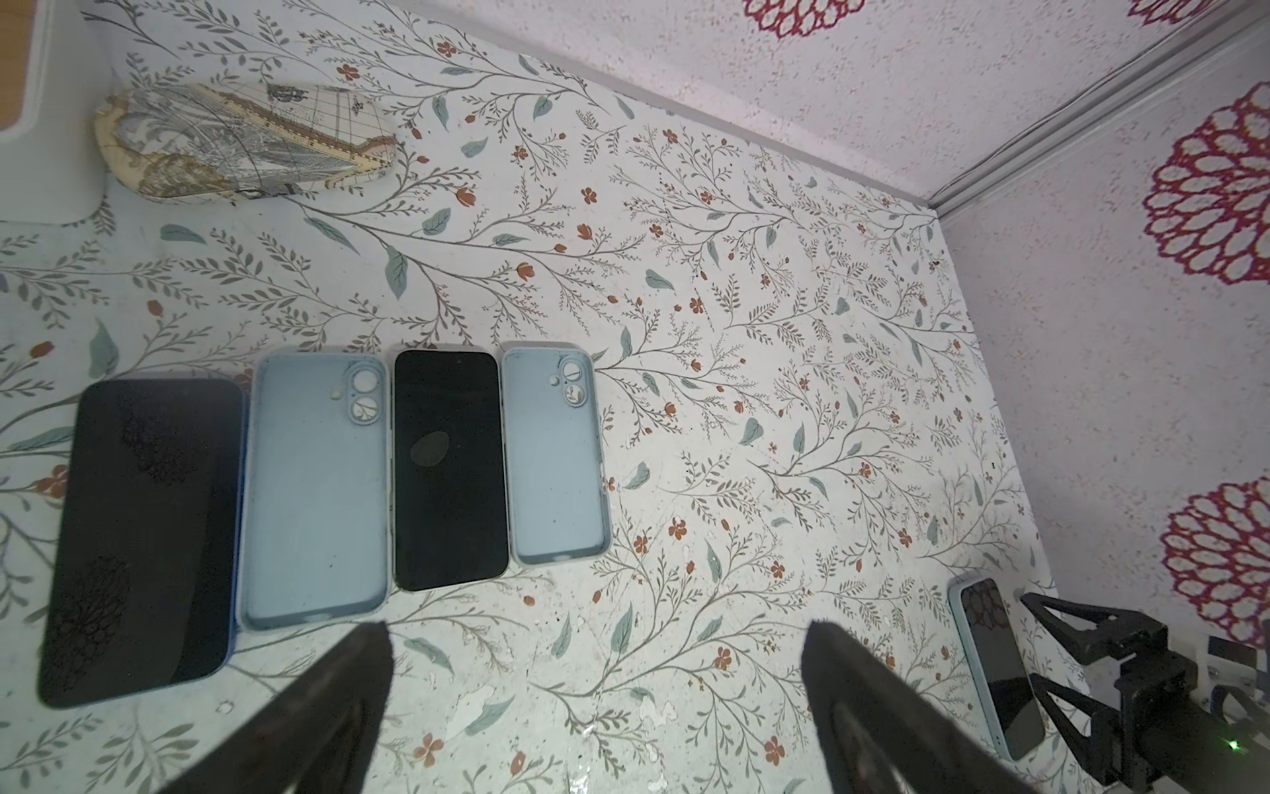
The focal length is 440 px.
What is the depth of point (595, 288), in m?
0.39
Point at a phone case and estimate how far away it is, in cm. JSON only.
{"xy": [315, 503], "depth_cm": 26.4}
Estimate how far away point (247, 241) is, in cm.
29.2
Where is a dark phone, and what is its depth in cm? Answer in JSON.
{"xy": [447, 417], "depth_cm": 30.2}
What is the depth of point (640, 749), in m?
0.30
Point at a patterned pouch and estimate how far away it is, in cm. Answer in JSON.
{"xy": [192, 144], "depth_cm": 26.3}
